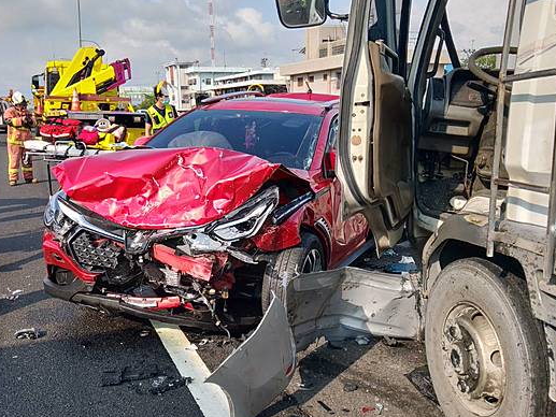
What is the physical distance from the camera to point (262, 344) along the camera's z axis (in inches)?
115

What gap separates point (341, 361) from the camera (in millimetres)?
3838

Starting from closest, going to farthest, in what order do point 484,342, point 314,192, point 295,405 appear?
point 484,342 < point 295,405 < point 314,192

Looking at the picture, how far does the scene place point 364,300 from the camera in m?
3.64

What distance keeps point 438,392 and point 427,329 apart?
0.34 metres

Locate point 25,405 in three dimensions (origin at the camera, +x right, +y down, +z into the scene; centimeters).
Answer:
(-148, 115, 315)

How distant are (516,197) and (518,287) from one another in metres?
0.41

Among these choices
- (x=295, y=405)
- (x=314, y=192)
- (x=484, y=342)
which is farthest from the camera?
(x=314, y=192)

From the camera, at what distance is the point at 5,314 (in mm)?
4567

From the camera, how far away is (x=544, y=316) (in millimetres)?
2180

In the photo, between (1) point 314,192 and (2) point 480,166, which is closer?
(2) point 480,166

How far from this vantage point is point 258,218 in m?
3.50

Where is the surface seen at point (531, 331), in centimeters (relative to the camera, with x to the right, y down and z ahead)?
(108, 52, 235)

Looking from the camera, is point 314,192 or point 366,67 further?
point 314,192

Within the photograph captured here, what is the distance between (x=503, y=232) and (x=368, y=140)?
2.87ft

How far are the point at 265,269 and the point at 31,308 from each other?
88.7 inches

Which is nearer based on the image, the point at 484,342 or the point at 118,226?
the point at 484,342

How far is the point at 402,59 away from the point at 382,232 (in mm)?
1154

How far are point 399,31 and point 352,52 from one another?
2.83 feet

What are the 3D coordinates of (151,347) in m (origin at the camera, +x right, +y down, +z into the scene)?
(-0.92, 1.01, 3.96)

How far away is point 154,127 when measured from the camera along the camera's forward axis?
11.6 meters

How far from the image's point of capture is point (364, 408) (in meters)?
3.21

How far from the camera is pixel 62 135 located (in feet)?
39.0
